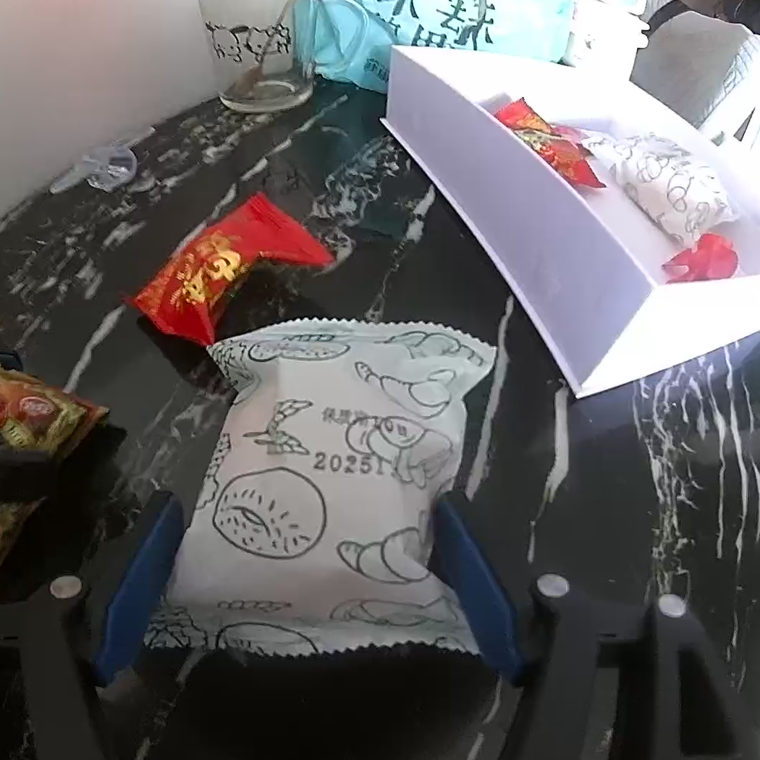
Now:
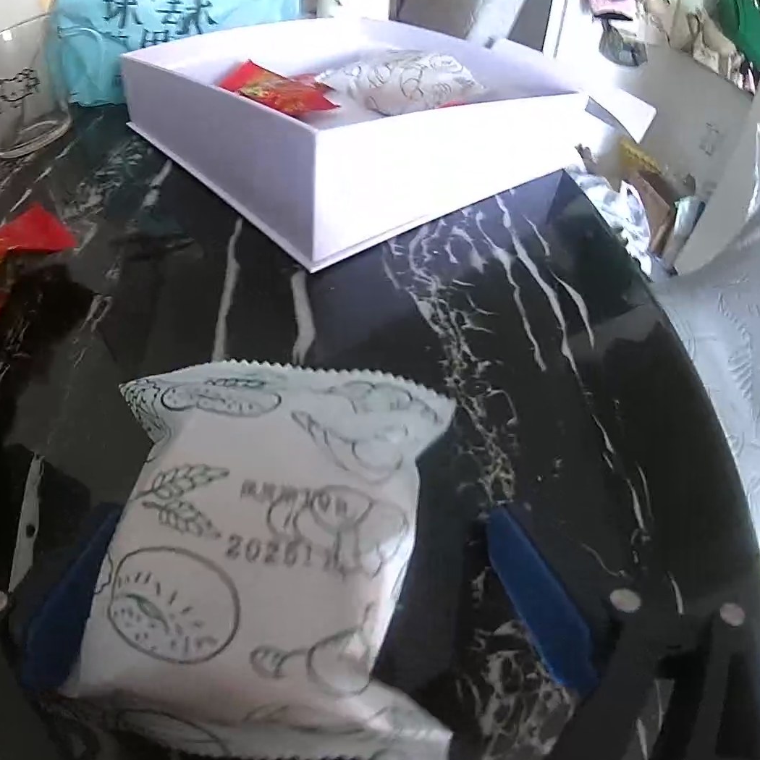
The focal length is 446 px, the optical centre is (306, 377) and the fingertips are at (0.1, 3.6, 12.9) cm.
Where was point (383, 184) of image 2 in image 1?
[667, 333]
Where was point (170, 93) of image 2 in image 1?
[452, 114]
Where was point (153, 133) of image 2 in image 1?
[413, 145]
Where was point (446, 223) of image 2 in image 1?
[686, 371]
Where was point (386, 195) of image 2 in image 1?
[658, 344]
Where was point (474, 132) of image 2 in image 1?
[744, 297]
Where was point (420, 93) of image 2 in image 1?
[683, 205]
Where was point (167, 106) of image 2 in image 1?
[446, 126]
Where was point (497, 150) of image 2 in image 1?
[747, 311]
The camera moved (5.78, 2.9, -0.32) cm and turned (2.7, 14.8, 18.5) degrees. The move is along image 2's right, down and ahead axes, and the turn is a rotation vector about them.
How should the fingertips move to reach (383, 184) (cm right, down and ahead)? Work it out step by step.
Same point in image 1: (667, 333)
Lens distortion: too large to triangulate
Depth by eye ≈ 16.0 cm
Right of the camera ≈ 3.0 cm
Down from the camera ≈ -7.5 cm
Offset = (right, down, depth) - fingertips = (3.0, -7.5, 16.0) - (0.1, 3.6, 12.9) = (2.9, -11.1, 3.1) cm
Would the fingertips close on that exact spot? no
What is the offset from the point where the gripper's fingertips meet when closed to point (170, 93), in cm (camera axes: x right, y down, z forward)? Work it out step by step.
Same point in image 1: (452, 114)
Lens distortion: too large to triangulate
Depth by eye ≈ 19.4 cm
Right of the camera ≈ -7.2 cm
Down from the camera ≈ -15.1 cm
Offset = (right, down, depth) - fingertips = (-7.2, -15.1, 19.4) - (0.1, 3.6, 12.9) = (-7.3, -18.7, 6.5) cm
Would the fingertips close on that exact spot? no
